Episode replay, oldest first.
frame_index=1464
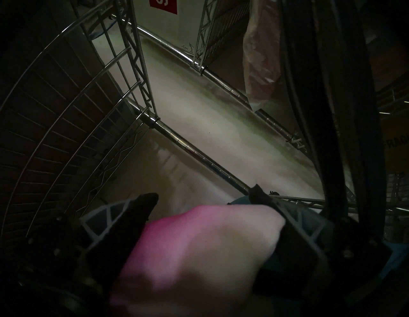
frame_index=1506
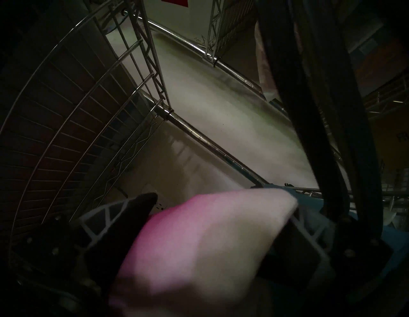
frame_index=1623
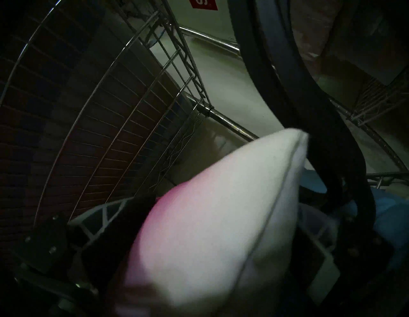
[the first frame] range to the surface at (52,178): 20 cm
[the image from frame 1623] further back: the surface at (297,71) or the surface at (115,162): The surface at (115,162)
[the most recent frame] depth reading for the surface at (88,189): 26 cm
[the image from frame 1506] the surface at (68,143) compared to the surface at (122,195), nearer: The surface at (68,143)
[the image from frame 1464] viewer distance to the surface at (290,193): 54 cm
